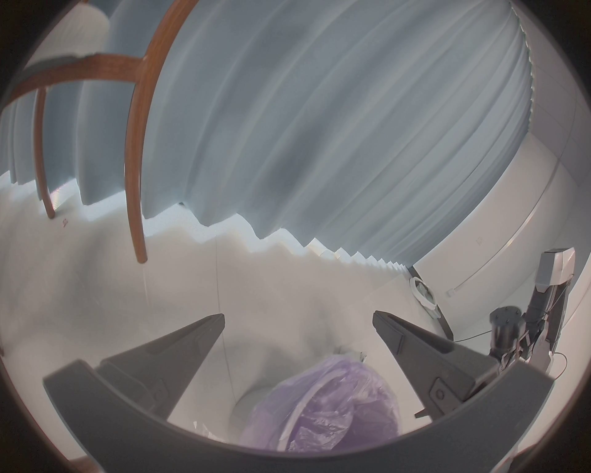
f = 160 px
The distance from the camera to the spot at pixel <339, 268> is 78.6 cm.
The distance from the camera to the spot at pixel <319, 202> is 57.0 cm.
The distance from the camera to the spot at pixel <217, 205> is 41.4 cm.
